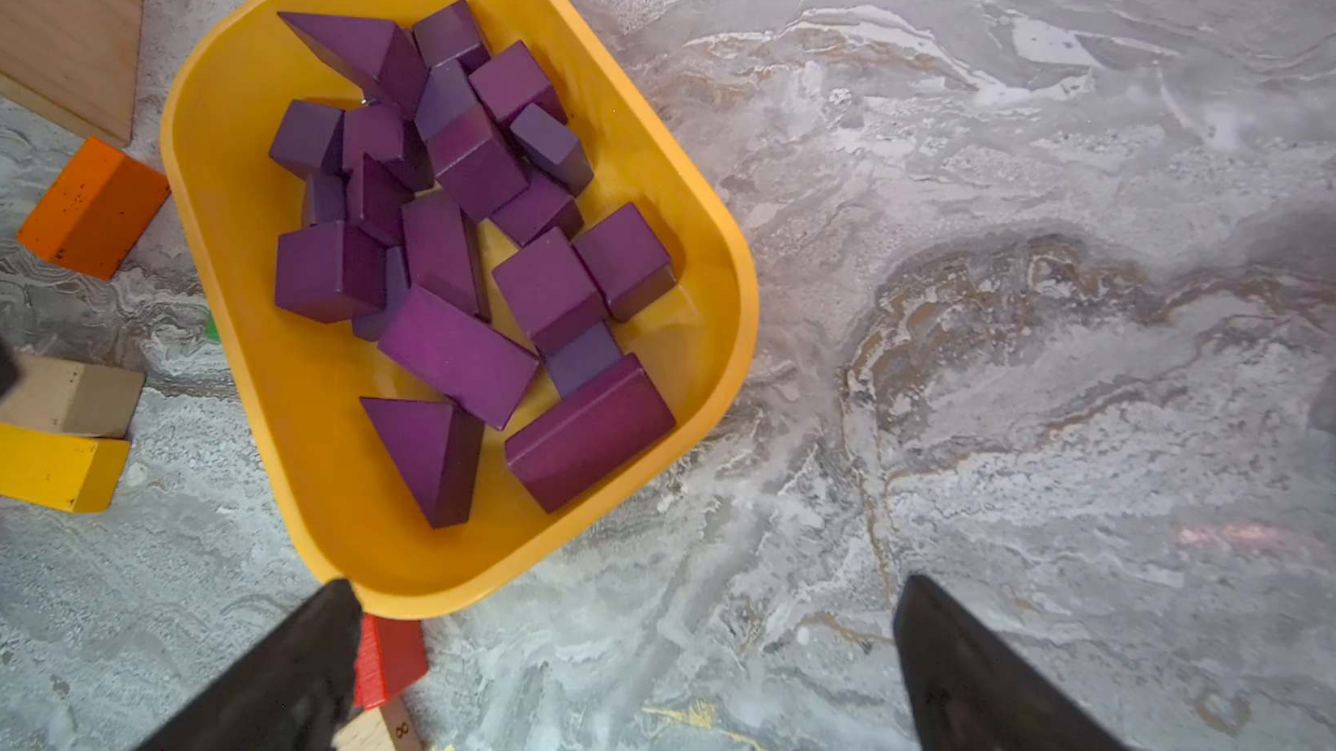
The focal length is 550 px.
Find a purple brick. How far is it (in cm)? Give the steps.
Location: (469, 363)
Endpoints: (395, 315), (522, 397)
Apparent span = sqrt((522 - 395)^2 + (397 - 315)^2) = 151 px
Real span: about 6.2 cm
Distance from the camera = focal length * real span / apparent span = 550 * 6.2 / 151 = 22.6 cm
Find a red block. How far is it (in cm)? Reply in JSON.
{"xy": [393, 664], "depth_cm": 19.3}
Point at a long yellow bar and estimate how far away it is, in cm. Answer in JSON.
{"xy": [27, 464], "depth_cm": 24.8}
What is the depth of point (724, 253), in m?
0.173
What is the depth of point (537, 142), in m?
0.229
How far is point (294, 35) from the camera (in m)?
0.248
